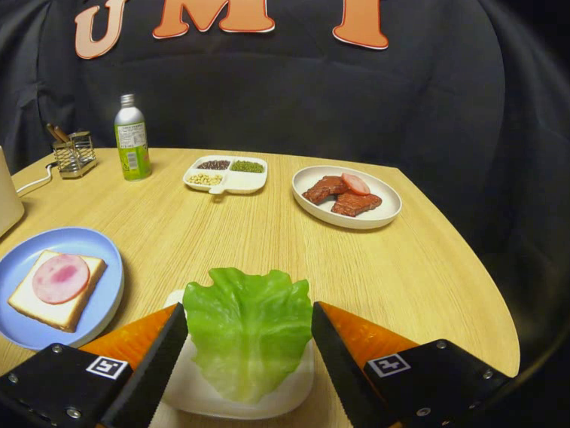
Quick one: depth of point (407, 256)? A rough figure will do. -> 13 inches.
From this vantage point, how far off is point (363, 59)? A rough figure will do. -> 21 inches.
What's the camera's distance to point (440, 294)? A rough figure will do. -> 11 inches.
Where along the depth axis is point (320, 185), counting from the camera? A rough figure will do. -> 18 inches.
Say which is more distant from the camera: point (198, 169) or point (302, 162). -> Point (302, 162).
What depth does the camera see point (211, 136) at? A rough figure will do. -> 28 inches.
